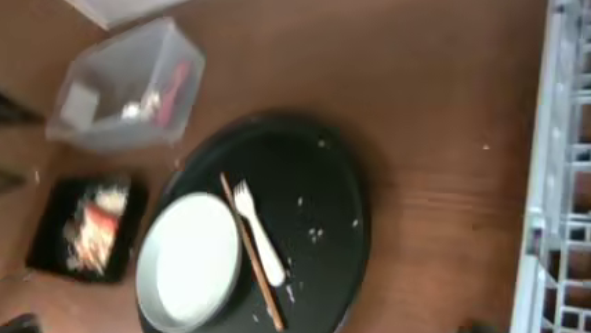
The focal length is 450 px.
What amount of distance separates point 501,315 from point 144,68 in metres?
0.762

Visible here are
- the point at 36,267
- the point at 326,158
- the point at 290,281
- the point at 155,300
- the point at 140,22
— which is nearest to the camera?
the point at 290,281

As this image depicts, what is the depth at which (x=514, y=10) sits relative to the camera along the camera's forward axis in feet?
1.659

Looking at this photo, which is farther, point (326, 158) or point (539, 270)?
point (326, 158)

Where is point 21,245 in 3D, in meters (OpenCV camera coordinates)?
(-0.602, 0.173, 0.918)

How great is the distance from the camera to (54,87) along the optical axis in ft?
3.288

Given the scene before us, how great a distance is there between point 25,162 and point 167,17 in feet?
1.498

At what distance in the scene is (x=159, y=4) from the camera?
0.963 meters

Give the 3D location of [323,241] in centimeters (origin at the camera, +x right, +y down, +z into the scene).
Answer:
(3.0, 8.4, 51.0)

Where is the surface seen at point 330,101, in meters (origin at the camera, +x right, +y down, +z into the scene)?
(0.044, -0.084, 0.595)

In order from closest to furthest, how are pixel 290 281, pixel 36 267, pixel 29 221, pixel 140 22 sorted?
pixel 290 281
pixel 36 267
pixel 29 221
pixel 140 22

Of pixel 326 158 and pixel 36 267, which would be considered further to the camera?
pixel 36 267

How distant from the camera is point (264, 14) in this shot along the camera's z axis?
0.757 meters

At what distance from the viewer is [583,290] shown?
1.174ft

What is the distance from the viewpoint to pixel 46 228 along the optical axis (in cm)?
84.3

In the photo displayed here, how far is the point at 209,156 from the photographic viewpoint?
2.208 ft

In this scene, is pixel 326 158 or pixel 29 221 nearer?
pixel 326 158

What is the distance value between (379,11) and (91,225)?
0.581m

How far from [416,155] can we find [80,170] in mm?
698

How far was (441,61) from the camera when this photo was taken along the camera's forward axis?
529mm

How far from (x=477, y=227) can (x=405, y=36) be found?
0.260m

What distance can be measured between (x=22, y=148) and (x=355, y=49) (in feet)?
2.543

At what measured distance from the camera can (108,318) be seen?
657 mm
